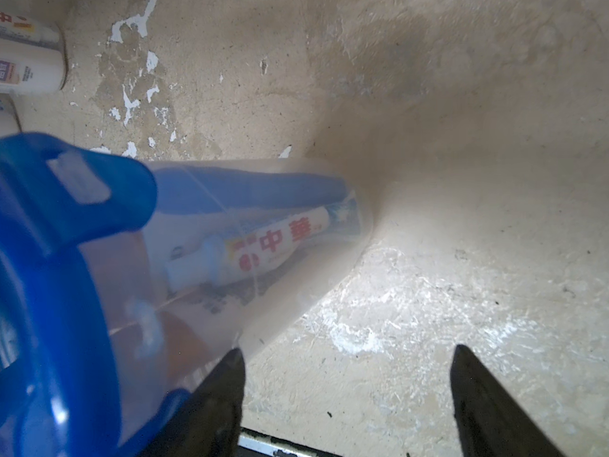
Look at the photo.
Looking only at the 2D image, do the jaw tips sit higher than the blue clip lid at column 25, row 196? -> no
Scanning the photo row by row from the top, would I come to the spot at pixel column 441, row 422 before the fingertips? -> no
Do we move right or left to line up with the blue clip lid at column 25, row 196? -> left
